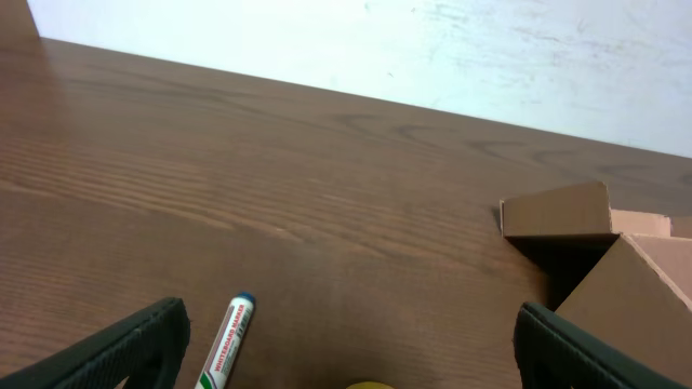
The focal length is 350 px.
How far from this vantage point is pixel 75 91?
1.514 ft

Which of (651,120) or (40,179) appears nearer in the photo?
(40,179)

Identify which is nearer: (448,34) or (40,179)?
(40,179)

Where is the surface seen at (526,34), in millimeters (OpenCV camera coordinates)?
(254, -231, 501)

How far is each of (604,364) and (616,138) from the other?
0.661m

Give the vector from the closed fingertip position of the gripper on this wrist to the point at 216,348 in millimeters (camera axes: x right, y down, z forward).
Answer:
(-80, 60, 118)

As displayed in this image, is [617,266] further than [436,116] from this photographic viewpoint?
No

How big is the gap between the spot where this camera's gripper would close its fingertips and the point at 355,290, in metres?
0.190

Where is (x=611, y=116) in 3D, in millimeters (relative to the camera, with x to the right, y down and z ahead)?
(420, -126, 557)

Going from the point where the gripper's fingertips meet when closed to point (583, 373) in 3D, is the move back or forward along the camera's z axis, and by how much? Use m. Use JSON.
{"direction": "back", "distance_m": 0.027}

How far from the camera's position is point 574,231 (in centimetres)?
26.2

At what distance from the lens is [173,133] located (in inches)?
16.49

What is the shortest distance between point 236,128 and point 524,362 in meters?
0.427

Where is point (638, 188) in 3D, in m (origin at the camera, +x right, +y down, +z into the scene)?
(0.399, -0.009, 0.480)

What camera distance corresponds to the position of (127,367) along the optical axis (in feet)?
0.238

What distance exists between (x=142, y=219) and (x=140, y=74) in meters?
0.337

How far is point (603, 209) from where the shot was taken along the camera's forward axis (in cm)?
23.7

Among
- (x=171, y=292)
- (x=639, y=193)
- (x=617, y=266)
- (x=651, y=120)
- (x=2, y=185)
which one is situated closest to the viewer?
(x=617, y=266)

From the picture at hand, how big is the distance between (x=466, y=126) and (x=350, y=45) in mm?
219

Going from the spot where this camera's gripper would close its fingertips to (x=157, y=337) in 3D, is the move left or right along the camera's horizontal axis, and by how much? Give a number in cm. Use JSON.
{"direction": "left", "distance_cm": 4.5}

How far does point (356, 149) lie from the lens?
17.66 inches

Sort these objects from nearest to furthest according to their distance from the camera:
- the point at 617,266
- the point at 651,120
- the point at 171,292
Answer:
the point at 617,266
the point at 171,292
the point at 651,120

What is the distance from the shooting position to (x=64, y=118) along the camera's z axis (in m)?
0.408

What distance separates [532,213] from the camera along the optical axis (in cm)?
31.6

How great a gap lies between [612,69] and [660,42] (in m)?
0.060

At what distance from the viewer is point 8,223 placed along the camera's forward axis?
280 mm

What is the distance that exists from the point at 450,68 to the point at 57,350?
551 mm
